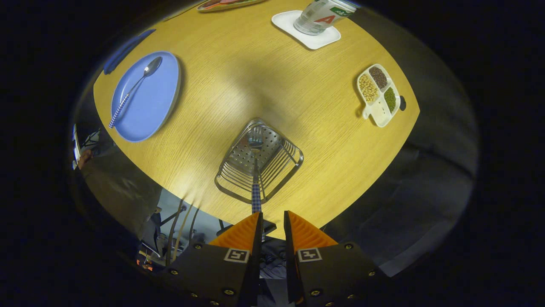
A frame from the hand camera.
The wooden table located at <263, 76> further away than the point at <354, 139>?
no
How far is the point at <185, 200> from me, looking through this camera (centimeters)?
26.5
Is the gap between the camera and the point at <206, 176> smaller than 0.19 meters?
no
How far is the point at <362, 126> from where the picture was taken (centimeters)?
27.5
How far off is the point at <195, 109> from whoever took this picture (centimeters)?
19.7
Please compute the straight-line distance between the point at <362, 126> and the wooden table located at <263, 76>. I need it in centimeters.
24.6
